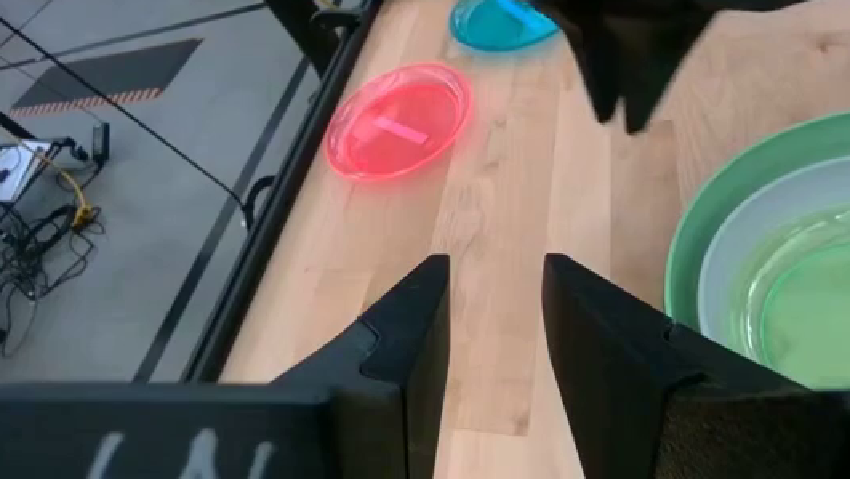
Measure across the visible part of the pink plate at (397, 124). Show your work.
Physical size ≈ 16.4 cm
Edges: (328, 157), (467, 87)
Size in the image = √((467 - 328)² + (157 - 87)²) = 156 px
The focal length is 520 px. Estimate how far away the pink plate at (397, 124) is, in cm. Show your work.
Distance from the camera = focal length × physical size / size in the image = 520 × 16.4 / 156 = 54.7 cm
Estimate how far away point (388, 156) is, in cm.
52.6
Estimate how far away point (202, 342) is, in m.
0.44
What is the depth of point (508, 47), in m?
0.57
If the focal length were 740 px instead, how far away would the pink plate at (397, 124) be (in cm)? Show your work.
Distance from the camera = focal length × physical size / size in the image = 740 × 16.4 / 156 = 77.8 cm
